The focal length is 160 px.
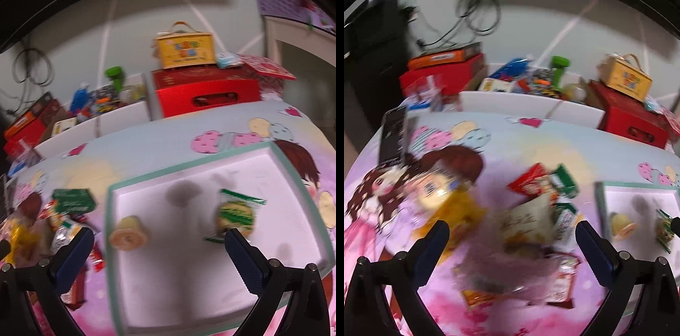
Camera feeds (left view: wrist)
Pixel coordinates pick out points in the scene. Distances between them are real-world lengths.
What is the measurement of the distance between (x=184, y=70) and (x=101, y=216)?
0.525m

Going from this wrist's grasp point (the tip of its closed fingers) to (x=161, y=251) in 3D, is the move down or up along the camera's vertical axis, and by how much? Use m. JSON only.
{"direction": "down", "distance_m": 0.061}

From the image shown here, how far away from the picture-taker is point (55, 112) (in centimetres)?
56.1

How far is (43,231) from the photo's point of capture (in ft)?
0.578

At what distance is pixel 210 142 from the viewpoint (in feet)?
0.980

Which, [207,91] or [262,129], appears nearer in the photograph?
[262,129]

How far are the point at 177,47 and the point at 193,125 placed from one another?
0.343 meters

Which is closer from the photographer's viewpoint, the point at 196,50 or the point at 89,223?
the point at 89,223

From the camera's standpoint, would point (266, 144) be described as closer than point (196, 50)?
Yes

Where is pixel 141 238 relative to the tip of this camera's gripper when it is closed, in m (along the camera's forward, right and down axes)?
(0.055, -0.025, 0.037)

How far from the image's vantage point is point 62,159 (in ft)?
1.201

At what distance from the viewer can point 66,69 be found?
0.490 meters

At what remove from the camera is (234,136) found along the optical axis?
296 mm

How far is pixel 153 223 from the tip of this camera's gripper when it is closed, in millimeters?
97

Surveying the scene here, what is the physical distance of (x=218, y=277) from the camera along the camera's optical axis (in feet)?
0.496

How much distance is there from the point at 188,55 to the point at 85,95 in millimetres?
433

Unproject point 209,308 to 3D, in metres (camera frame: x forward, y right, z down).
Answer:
(0.127, 0.053, 0.162)

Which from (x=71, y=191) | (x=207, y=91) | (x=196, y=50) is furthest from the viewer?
(x=196, y=50)

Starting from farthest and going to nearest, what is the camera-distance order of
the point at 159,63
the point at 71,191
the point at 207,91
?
the point at 159,63 → the point at 207,91 → the point at 71,191

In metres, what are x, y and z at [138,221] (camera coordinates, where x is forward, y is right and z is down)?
(0.223, -0.043, 0.079)

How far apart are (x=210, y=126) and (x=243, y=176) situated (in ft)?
0.462

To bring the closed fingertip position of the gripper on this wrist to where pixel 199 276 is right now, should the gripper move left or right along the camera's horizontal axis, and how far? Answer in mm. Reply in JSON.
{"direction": "right", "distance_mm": 47}

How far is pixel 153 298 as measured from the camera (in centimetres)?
14.6

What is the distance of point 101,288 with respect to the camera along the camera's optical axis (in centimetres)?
16.1

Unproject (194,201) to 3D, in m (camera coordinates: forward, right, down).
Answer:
(0.226, 0.039, 0.048)

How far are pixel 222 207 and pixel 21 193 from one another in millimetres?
529

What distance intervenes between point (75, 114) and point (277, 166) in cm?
68.6
